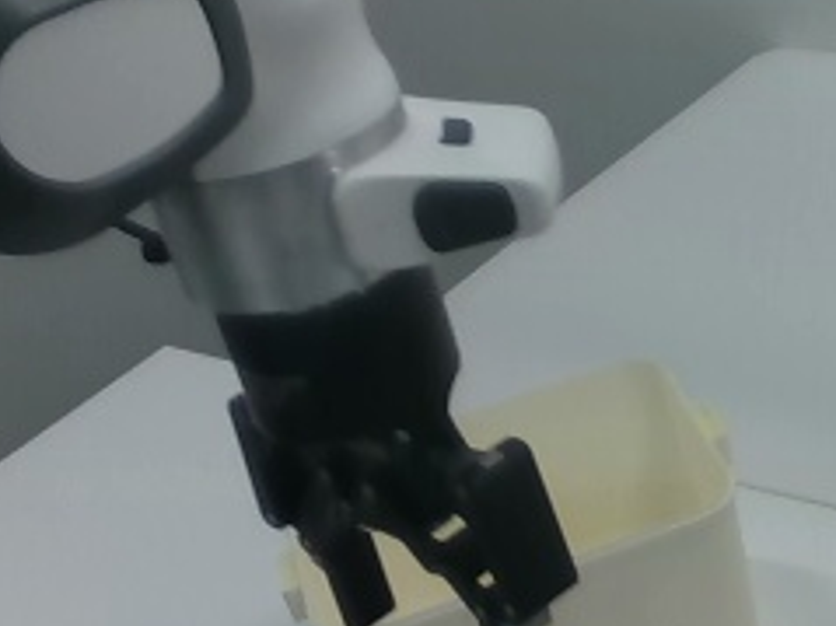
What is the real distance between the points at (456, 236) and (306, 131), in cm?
5.8
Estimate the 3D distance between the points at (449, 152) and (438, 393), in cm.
8.8
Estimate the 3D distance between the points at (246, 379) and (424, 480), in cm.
6.8
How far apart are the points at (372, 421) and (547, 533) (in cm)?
7.0
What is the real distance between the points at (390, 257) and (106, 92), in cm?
11.8
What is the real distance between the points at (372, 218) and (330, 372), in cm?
5.8
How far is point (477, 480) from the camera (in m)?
0.699
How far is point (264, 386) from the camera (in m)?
0.704
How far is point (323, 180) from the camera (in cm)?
65.8
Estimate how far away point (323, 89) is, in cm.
65.2
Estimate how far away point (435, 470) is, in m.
0.718
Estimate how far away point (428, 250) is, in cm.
67.7
